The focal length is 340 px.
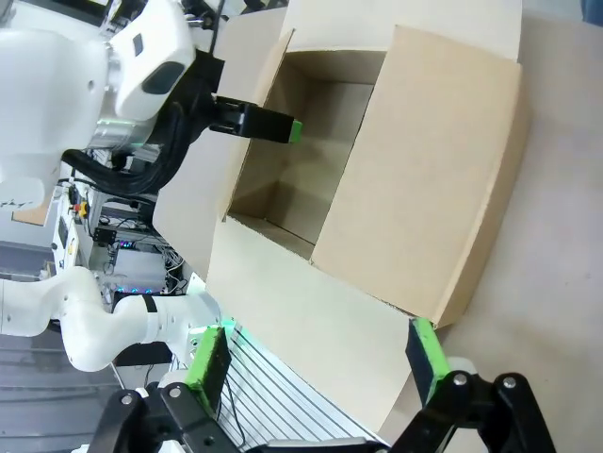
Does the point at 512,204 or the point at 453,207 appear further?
the point at 512,204

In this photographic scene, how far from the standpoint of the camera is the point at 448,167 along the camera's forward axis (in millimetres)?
254

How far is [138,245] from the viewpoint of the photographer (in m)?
2.213

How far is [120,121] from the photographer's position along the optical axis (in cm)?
21.9

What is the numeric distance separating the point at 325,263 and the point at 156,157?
0.170 metres

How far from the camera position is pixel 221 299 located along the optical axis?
1.575 feet

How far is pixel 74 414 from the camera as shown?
104.84 inches

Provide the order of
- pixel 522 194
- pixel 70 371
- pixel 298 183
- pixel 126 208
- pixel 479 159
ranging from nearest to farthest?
1. pixel 479 159
2. pixel 522 194
3. pixel 298 183
4. pixel 126 208
5. pixel 70 371

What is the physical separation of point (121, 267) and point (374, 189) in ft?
7.510

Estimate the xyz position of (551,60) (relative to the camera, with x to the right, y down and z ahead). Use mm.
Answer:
(296, -205, 287)

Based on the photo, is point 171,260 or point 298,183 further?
point 171,260

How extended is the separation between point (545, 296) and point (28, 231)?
553.8 cm

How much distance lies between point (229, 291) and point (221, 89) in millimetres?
491

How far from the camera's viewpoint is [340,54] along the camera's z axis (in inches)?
15.08

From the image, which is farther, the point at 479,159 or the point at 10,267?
the point at 10,267

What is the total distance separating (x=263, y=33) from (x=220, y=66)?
0.477 m

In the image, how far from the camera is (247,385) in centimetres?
73.9

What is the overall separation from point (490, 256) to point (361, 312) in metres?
0.155

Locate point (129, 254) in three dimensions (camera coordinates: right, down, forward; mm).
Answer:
(-1197, 144, 2161)

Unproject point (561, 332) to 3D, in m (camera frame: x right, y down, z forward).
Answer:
(0.263, 0.100, 0.263)

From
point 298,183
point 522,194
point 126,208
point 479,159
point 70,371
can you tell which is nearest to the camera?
point 479,159

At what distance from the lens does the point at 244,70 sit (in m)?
0.676

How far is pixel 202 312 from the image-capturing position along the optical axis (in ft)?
2.585
